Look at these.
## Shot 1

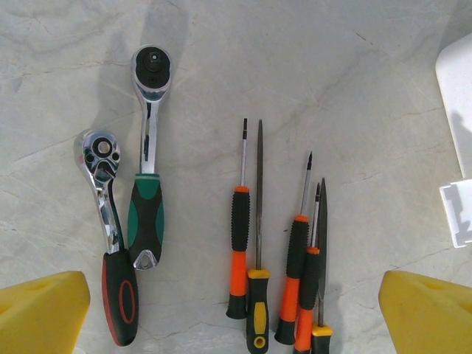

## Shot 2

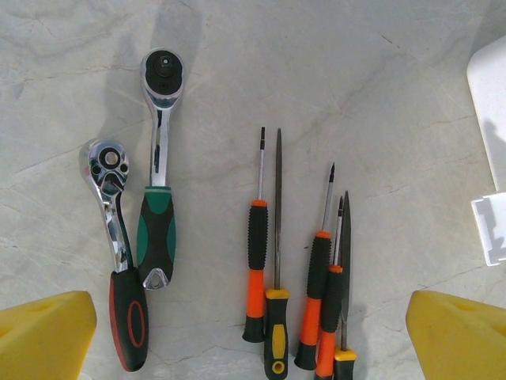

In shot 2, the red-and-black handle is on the left.
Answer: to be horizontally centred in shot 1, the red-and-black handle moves right.
